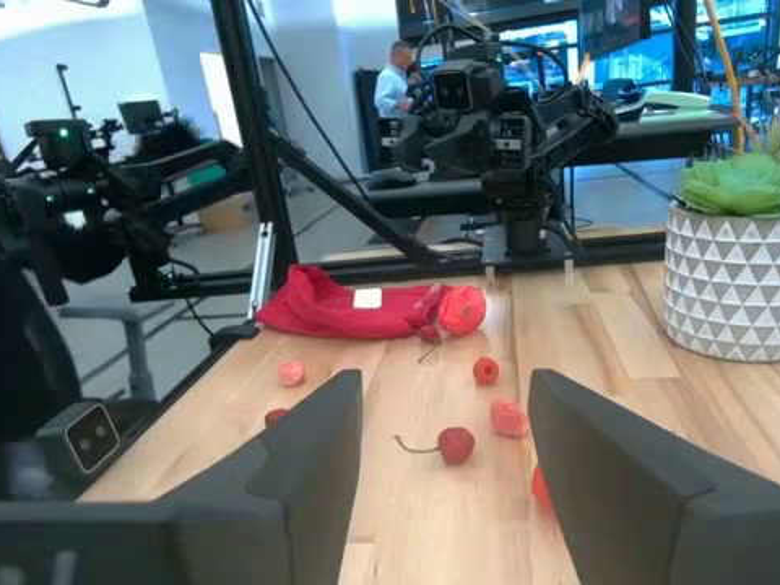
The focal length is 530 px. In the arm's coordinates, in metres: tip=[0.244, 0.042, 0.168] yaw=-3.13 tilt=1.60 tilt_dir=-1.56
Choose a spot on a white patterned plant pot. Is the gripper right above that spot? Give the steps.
White patterned plant pot: at (753, 268)
Spot straight below the gripper: below the picture
Gap right in the picture: about 0.253 m
Gap up in the picture: about 0.304 m
Picture right, in the arm's axes = (cos(yaw), sin(yaw)) = (cos(-3.13), sin(-3.13)) = (-1.000, -0.012)
Picture up, in the arm's axes = (-sin(yaw), cos(yaw)) = (0.012, -1.000)
Move = gap right * picture right + gap up * picture up = 0.253 * (-1.000, -0.012) + 0.304 * (0.012, -1.000) = (-0.249, -0.307) m
New position = tip + move = (0.244, 0.042) + (-0.249, -0.307) = (-0.005, -0.265) m
Distance to move = sqrt((-0.249)^2 + (-0.307)^2) = 0.395 m
Lined up (within 0.02 m)? 0.395 >= 0.02, so no
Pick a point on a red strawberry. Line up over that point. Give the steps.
Red strawberry: at (485, 368)
Spot straight below the gripper: below the picture
Gap right in the picture: about 0.034 m
Gap up in the picture: about 0.330 m
Picture right, in the arm's axes = (cos(yaw), sin(yaw)) = (cos(-3.13), sin(-3.13)) = (-1.000, -0.012)
Picture up, in the arm's axes = (-sin(yaw), cos(yaw)) = (0.012, -1.000)
Move = gap right * picture right + gap up * picture up = 0.034 * (-1.000, -0.012) + 0.330 * (0.012, -1.000) = (-0.030, -0.330) m
New position = tip + move = (0.244, 0.042) + (-0.030, -0.330) = (0.214, -0.288) m
Distance to move = sqrt((-0.030)^2 + (-0.330)^2) = 0.331 m
Lined up already (within 0.02 m)? 0.331 >= 0.02, so no
